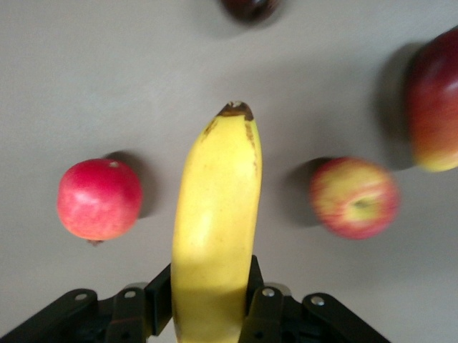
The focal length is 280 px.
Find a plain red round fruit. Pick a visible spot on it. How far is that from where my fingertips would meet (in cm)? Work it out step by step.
Where the fingertips would meet: pixel (213, 279), depth ≈ 16.4 cm
Plain red round fruit: pixel (99, 199), depth ≈ 24.2 cm
Forward = object depth - fingertip depth = 24.2 - 16.4 = 7.8 cm
Right of the fingertips ≈ -10.6 cm
Down from the fingertips ≈ -4.1 cm
Distance = sqrt(forward^2 + right^2 + down^2) = sqrt(7.8^2 + (-10.6)^2 + (-4.1)^2) = 13.8 cm
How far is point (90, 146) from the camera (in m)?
0.295
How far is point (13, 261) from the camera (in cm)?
33.9
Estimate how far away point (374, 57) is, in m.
0.264
